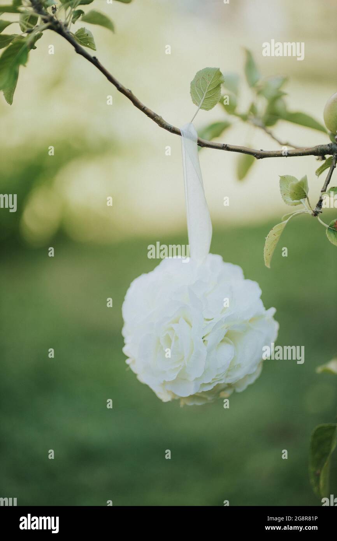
Question: Does the white flower ball at (195, 329) measure less than 0.1 m from side to side? (Y/N)
Answer: N

Question: size check: the white ribbon at (195, 195) or the green leaf at (276, 238), which wins?
Answer: white ribbon

Question: How much distance separates the camera from the green leaf at (276, 238) in meters?
Answer: 0.662

Question: depth of the white ribbon at (195, 195)
Give it in meters.
Answer: 0.697

